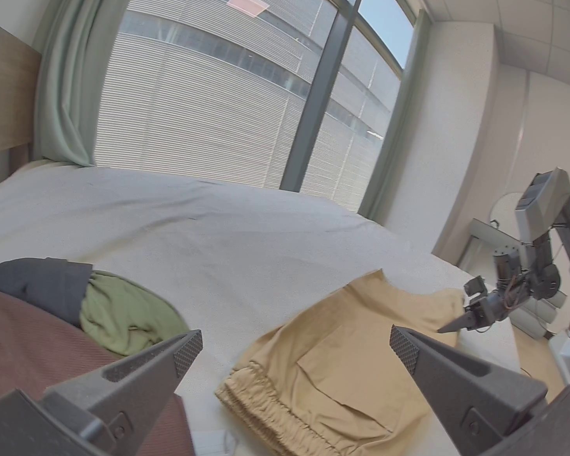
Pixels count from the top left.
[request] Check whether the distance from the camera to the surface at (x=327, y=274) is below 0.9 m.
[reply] yes
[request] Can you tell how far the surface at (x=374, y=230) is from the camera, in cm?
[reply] 110.3 cm
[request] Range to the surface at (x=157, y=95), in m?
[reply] 0.823 m
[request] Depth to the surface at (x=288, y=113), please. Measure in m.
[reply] 1.364 m
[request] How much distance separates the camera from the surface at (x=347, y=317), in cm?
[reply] 30.2 cm
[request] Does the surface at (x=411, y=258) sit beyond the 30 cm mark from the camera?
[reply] yes
